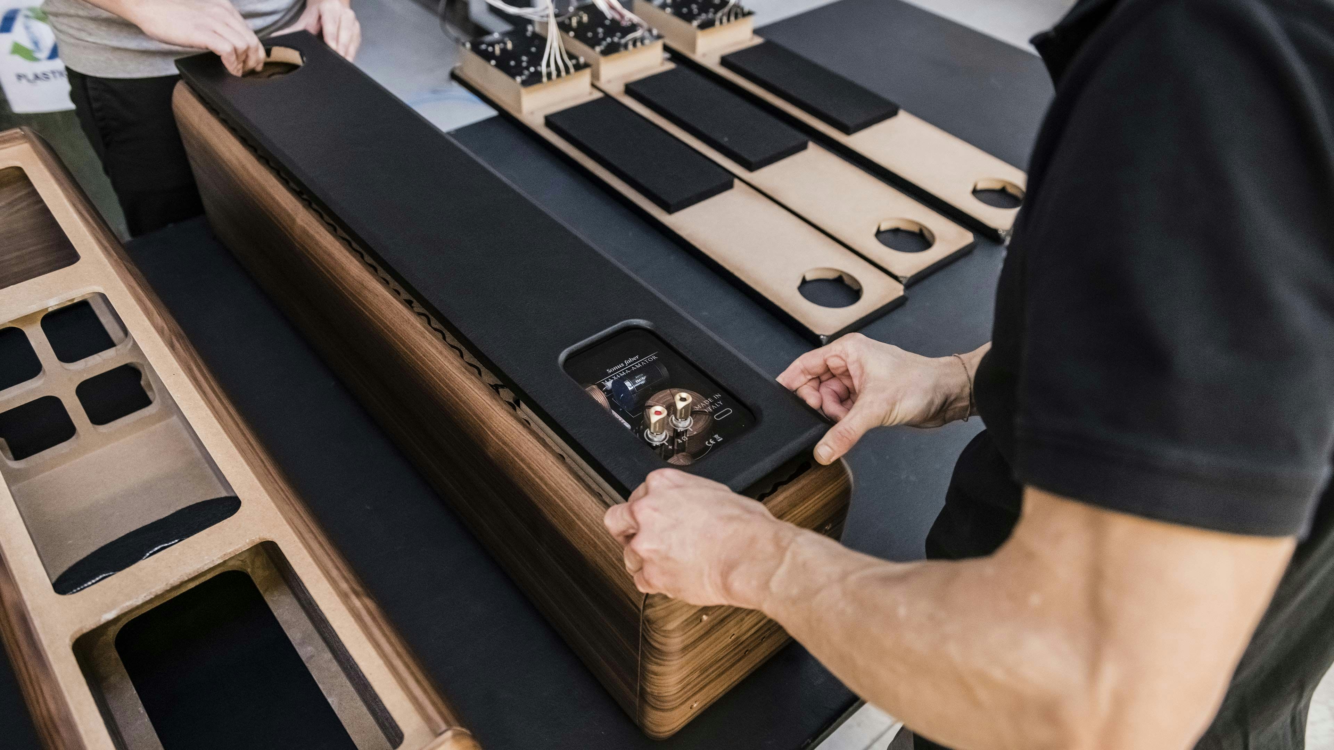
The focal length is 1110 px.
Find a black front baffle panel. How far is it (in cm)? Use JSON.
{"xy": [487, 256], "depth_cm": 102.0}
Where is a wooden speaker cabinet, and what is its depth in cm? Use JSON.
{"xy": [499, 359], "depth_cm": 91.5}
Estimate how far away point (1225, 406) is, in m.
0.55
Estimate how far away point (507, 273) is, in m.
1.00
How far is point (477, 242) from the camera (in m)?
1.04
